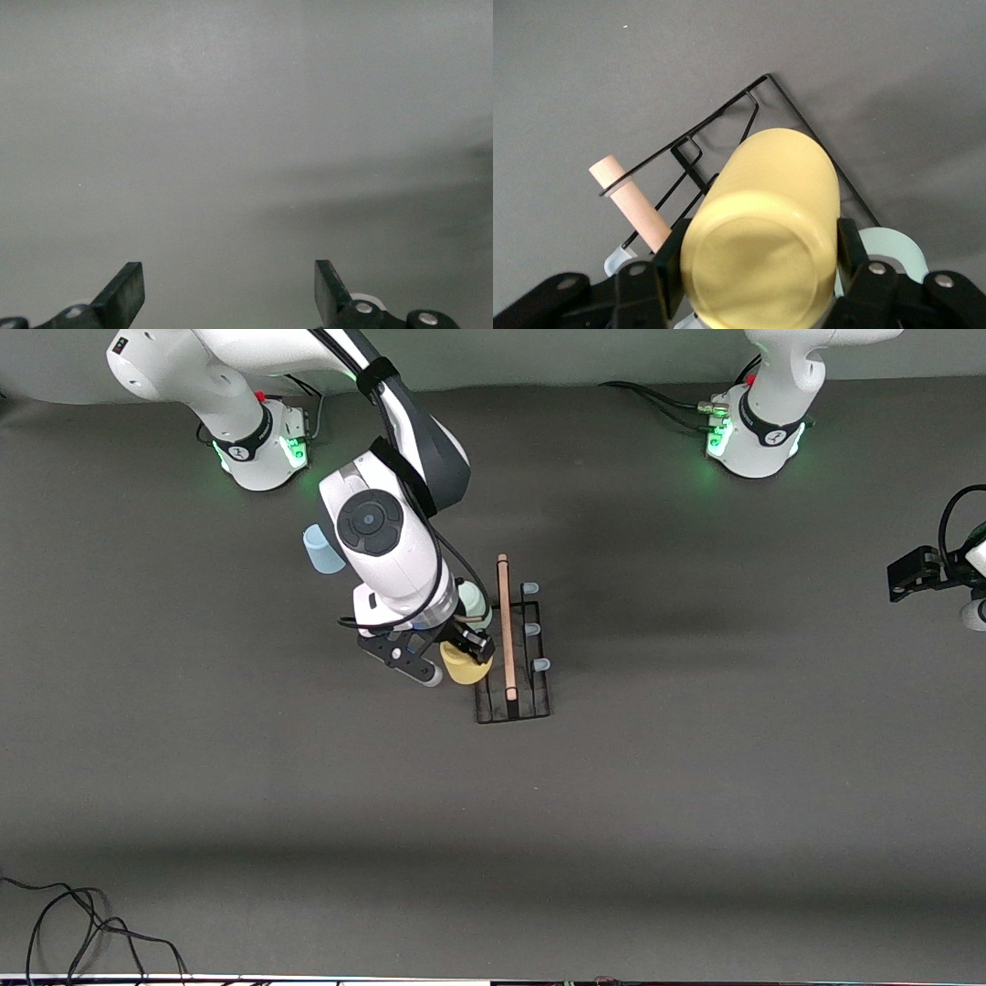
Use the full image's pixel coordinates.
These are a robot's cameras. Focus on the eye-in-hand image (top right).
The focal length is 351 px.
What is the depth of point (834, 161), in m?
0.349
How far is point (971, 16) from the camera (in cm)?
30.2
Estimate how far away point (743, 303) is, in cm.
13.1
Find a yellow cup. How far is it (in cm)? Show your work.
Pixel: (767, 233)
Opposite edges: (687, 230), (836, 230)
Apparent size = 836 − 687 = 149 px
True size ≈ 5.7 cm
Distance = focal length × true size ÷ apparent size = 351 × 5.7 ÷ 149 = 13.4 cm
